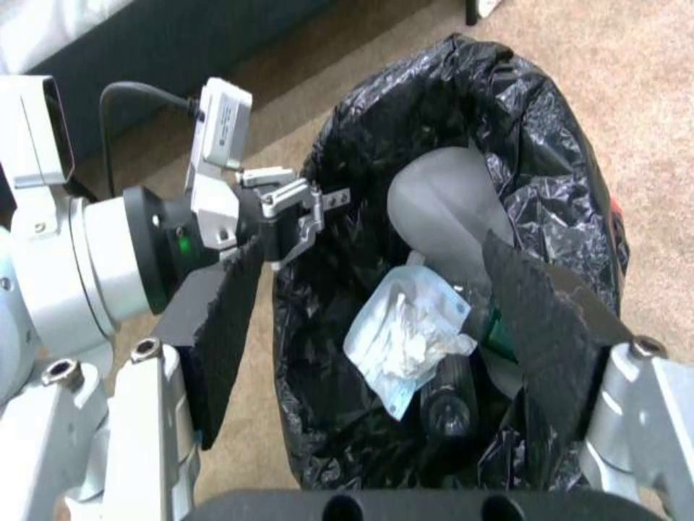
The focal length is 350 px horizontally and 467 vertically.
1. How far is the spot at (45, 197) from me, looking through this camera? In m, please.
0.217 m.
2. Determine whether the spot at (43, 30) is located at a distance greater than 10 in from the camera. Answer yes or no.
Yes.
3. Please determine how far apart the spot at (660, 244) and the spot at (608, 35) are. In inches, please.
14.1 in.
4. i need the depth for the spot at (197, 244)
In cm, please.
25.5 cm.
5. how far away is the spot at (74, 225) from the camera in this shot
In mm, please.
226 mm.
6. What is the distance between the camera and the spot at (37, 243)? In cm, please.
21.6 cm.
